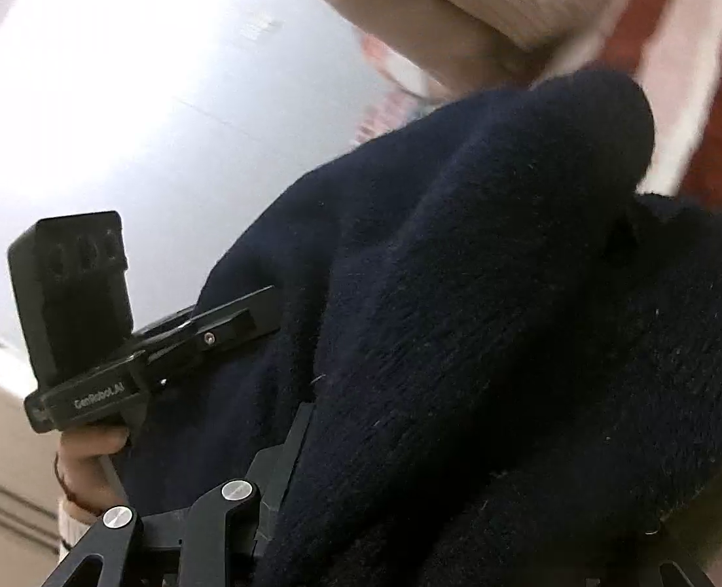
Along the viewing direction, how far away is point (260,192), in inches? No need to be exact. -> Estimated at 77 in.
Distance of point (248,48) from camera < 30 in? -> No.
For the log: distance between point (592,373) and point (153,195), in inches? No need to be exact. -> Looks like 83 in.
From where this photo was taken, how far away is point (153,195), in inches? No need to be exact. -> It's roughly 71 in from the lens.
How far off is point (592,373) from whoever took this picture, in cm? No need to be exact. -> About 7 cm from the camera.
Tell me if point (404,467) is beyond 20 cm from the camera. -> No.
